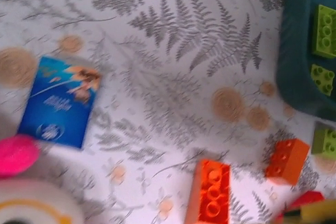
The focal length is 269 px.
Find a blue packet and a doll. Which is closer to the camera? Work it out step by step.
Blue packet: at (58, 100), depth ≈ 22.8 cm
Doll: at (9, 214), depth ≈ 17.2 cm
Compare the depths: 17.2 < 22.8
Closer to the camera: doll
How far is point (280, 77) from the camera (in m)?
0.30
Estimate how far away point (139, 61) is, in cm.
28.2
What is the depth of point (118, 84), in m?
0.27
